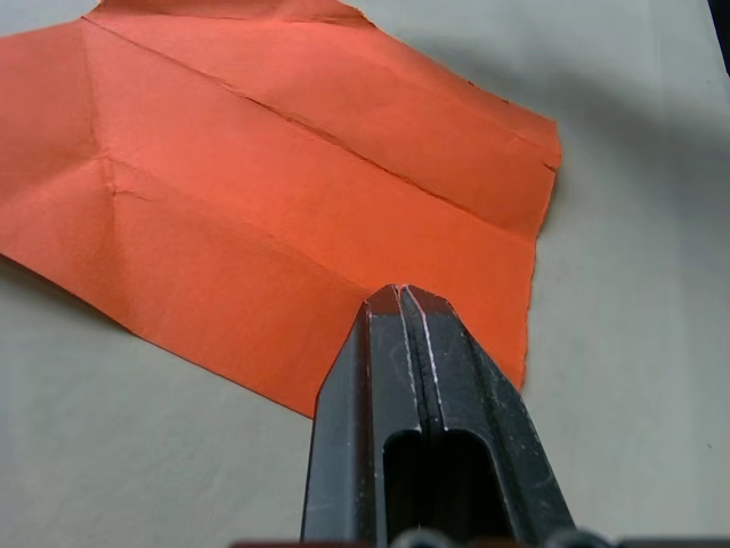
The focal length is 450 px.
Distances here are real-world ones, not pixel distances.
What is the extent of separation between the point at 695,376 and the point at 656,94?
0.18 m

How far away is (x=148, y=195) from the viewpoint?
10.0cm

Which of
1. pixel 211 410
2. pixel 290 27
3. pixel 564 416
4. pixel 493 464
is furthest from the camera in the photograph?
pixel 290 27

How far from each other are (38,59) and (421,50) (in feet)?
0.43

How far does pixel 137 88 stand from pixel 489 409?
12.1cm

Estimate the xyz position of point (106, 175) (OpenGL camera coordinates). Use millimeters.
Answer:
(-59, 22, -100)

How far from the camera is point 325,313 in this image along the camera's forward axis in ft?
0.33

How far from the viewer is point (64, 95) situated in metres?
0.11

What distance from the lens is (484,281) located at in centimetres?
12.4

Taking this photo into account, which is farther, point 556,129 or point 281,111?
point 556,129

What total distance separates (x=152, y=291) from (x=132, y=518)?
41 millimetres

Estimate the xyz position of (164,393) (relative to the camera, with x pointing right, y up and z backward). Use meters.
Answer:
(-0.039, -0.023, -0.087)

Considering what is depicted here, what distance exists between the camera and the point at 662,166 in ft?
0.63

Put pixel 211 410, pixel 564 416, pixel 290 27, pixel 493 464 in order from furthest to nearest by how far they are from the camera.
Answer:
1. pixel 290 27
2. pixel 564 416
3. pixel 211 410
4. pixel 493 464

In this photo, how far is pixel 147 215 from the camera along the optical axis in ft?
0.32

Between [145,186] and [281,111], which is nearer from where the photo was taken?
[145,186]

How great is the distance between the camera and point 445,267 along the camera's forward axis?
4.78 inches

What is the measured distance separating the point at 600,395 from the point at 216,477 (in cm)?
9.6

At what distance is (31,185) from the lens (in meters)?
0.10

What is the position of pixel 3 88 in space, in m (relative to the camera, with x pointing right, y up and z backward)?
(-0.089, 0.046, -0.109)

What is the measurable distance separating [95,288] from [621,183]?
183mm

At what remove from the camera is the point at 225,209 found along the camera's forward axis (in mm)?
105
